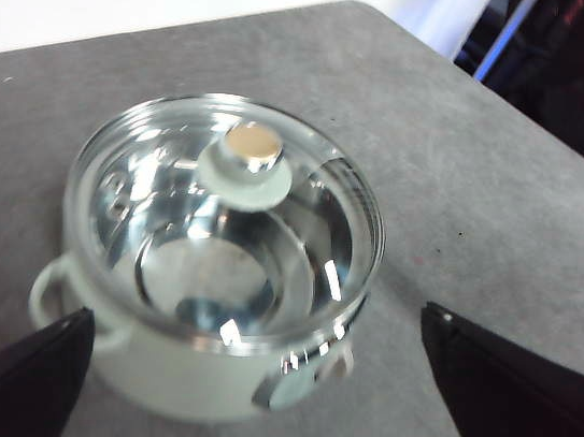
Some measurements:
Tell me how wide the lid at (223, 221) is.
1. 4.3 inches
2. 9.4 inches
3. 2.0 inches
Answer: 2
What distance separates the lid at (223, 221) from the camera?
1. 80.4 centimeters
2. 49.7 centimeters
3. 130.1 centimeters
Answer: 2
